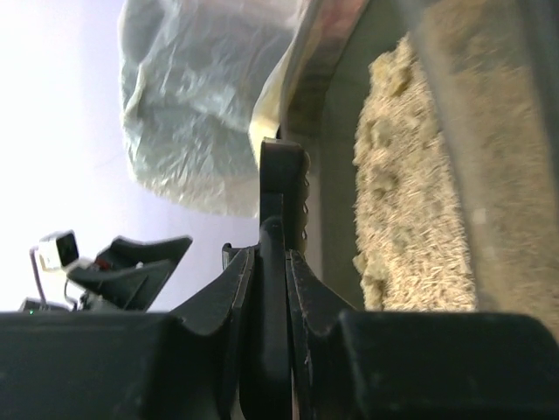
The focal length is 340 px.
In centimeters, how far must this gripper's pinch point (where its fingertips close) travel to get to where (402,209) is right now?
17.2

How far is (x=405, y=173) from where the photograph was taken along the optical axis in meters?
0.279

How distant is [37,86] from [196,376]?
0.933 m

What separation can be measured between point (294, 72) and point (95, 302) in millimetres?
349

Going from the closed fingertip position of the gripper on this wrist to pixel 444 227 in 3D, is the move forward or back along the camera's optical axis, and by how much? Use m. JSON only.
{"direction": "forward", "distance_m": 0.090}

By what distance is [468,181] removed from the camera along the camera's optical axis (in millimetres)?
126

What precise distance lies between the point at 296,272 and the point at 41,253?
433mm

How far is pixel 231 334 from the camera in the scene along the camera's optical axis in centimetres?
7.0

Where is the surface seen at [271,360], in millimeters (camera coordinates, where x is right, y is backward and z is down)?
(-1, -87, 37)

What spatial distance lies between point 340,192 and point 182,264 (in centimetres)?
61.6

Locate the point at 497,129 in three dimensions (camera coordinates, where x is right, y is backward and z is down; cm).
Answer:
(8.2, -12.5, -3.1)

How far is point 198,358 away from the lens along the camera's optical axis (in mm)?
47

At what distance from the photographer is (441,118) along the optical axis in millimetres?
135

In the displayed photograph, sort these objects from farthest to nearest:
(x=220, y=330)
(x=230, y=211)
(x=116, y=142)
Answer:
(x=116, y=142) > (x=230, y=211) > (x=220, y=330)

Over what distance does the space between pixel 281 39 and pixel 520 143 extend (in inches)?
11.97

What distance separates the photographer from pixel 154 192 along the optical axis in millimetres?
452

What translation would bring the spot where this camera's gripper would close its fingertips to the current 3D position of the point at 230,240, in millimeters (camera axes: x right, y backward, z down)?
(-113, -736, 49)

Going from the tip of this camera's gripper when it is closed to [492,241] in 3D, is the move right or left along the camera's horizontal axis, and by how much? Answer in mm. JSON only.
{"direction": "right", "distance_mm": 79}

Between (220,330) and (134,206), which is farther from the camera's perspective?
(134,206)

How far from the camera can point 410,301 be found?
0.884ft

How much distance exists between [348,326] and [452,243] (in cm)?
23.0

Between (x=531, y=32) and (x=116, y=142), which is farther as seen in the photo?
(x=116, y=142)

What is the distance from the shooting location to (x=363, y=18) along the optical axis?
28.8 centimetres

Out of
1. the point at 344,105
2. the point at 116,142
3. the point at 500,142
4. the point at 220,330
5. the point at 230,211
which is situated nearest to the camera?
the point at 220,330

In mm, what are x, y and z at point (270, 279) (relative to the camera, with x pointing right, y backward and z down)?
(-1, -115, 22)

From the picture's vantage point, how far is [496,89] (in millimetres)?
128

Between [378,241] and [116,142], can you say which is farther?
[116,142]
